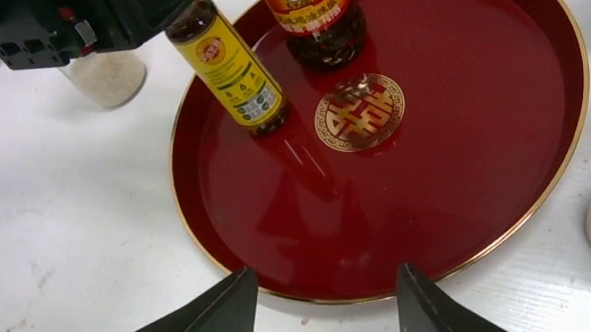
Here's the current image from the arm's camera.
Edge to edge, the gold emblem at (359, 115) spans 2.7 inches.
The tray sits 12.5 inches from the camera.
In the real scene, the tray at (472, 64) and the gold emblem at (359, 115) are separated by 3.5 inches, point to point.
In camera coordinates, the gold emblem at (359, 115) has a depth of 13.1 inches.
